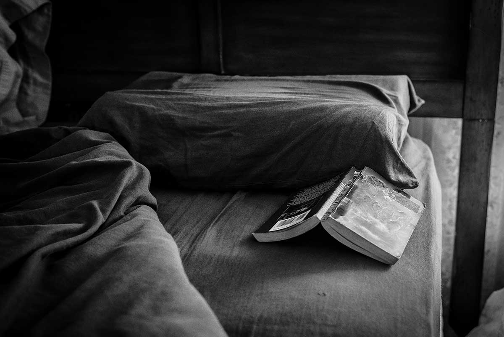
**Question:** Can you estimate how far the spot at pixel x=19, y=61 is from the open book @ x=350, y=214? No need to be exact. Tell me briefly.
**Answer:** 0.9m or so.

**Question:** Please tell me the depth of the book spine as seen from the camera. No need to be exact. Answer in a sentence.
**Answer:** The camera is 1.1m from the book spine.

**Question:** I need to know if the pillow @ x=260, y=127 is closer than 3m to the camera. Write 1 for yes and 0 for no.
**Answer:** 1

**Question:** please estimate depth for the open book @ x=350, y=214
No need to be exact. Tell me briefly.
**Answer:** 1.0m or so.

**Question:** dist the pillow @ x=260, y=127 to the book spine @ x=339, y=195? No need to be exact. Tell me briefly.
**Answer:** Estimated: 0.2m.

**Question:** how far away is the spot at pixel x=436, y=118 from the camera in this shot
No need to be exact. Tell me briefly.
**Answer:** Estimated at 1.6m.

